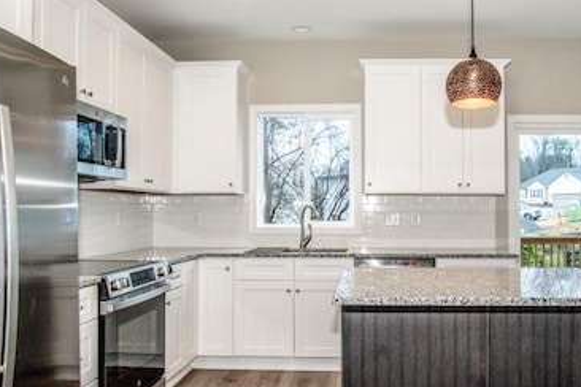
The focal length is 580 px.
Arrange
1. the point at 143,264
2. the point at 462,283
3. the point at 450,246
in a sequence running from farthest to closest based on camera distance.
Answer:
1. the point at 450,246
2. the point at 143,264
3. the point at 462,283

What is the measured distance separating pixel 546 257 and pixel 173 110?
337 centimetres

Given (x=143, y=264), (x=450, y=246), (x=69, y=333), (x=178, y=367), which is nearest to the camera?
(x=69, y=333)

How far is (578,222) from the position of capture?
194 inches

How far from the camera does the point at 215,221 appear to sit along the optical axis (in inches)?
198

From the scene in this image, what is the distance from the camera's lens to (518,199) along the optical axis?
4861 millimetres

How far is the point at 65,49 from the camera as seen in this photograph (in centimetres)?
303

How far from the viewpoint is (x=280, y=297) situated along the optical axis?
169 inches

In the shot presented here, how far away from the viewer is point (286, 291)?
14.1ft

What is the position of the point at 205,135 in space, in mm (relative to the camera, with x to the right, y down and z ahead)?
(-671, -453, 4669)

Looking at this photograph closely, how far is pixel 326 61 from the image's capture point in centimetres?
501

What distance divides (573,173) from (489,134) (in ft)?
3.41

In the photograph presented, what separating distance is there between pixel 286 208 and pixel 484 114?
1795mm

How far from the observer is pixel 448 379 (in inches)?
90.8

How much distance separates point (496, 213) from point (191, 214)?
260 centimetres

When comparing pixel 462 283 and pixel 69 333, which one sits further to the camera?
pixel 462 283

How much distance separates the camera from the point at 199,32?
4845 millimetres

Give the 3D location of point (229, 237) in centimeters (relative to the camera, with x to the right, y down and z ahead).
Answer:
(-52, 38, 500)

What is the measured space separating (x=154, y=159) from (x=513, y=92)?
9.85ft

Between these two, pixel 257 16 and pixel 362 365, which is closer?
pixel 362 365

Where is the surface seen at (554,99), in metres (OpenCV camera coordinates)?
(2.24, -0.79, 4.89)

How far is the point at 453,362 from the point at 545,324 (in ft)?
1.33

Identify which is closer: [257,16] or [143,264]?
[143,264]
